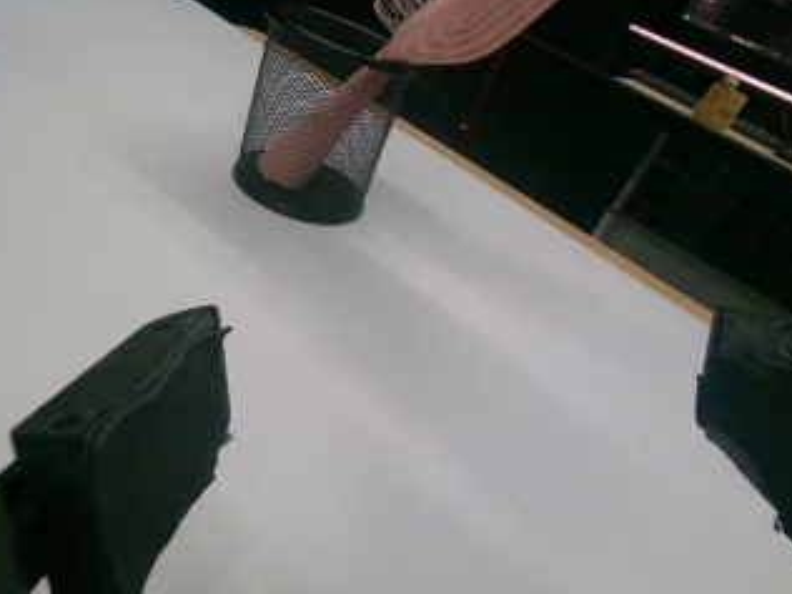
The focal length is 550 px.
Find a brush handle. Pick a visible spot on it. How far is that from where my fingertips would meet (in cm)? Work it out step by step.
Where the fingertips would meet: pixel (460, 335), depth: about 11.2 cm
Brush handle: pixel (294, 154), depth: about 30.1 cm
Ahead = object depth - fingertip depth = 30.1 - 11.2 = 18.9 cm
Right of the fingertips: about -7.6 cm
Down from the fingertips: about -8.6 cm
Straight-line distance = sqrt(ahead^2 + right^2 + down^2) = sqrt(18.9^2 + (-7.6)^2 + (-8.6)^2) = 22.1 cm
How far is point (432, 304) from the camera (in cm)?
30.1
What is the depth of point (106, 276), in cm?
22.1
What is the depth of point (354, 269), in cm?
29.8
